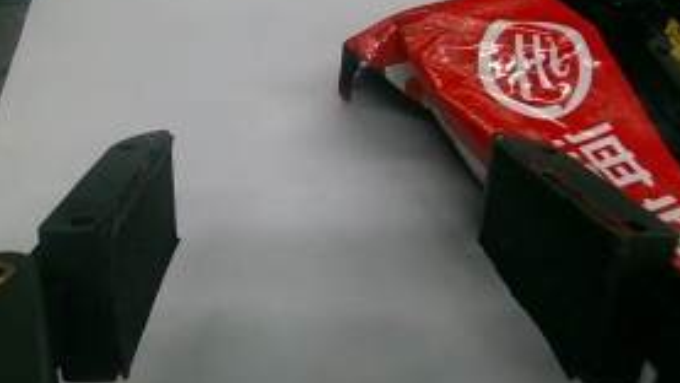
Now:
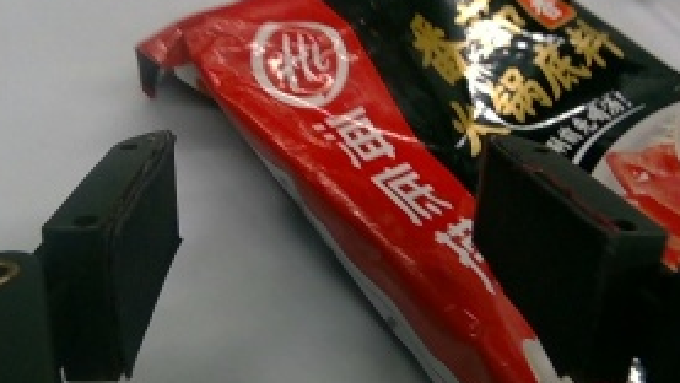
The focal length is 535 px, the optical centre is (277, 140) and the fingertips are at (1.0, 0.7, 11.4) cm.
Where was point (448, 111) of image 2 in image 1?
out of view
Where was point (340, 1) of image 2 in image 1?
out of view
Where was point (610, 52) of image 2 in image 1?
out of view
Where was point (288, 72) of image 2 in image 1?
[520, 76]
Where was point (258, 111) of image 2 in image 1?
[490, 118]
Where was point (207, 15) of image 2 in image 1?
[426, 11]
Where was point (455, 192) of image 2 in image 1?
out of view
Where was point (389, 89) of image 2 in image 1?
[642, 104]
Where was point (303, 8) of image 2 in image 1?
[535, 6]
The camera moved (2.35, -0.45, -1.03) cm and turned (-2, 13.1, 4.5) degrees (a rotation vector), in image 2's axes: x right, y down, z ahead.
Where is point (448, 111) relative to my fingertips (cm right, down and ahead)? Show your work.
In image 1: out of view, so can't triangulate
Depth: about 15.6 cm
Right of the camera = (x - centre x) * depth / focal length = (448 - 277) * 15.6 / 535 = 5.0 cm
Down from the camera = (y - centre y) * depth / focal length = (111 - 140) * 15.6 / 535 = -0.8 cm
Offset = (right, down, depth) - fingertips = (5.0, -0.8, 15.6) - (1.0, 0.7, 11.4) = (4.0, -1.5, 4.2) cm
Between the fingers? no
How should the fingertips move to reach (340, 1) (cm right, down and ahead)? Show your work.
In image 1: out of view, so can't triangulate
Depth: about 16.1 cm
Right of the camera = (x - centre x) * depth / focal length = (340 - 277) * 16.1 / 535 = 1.9 cm
Down from the camera = (y - centre y) * depth / focal length = (1 - 140) * 16.1 / 535 = -4.2 cm
Offset = (right, down, depth) - fingertips = (1.9, -4.2, 16.1) - (1.0, 0.7, 11.4) = (0.9, -4.9, 4.7) cm
Between the fingers? no
